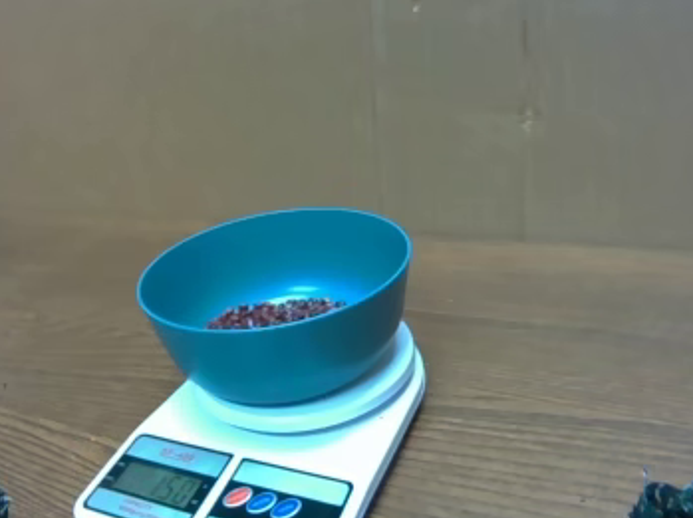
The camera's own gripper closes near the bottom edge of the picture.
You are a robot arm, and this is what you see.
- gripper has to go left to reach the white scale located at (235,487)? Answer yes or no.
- Yes.
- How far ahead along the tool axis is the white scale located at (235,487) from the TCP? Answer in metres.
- Roughly 0.193 metres.
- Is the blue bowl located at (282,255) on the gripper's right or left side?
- Left.
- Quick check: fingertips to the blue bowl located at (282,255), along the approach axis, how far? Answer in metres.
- Roughly 0.365 metres.
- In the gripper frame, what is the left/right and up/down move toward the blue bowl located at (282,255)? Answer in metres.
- 0.030 metres left, 0.109 metres down.
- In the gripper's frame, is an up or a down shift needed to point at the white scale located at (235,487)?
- Down.
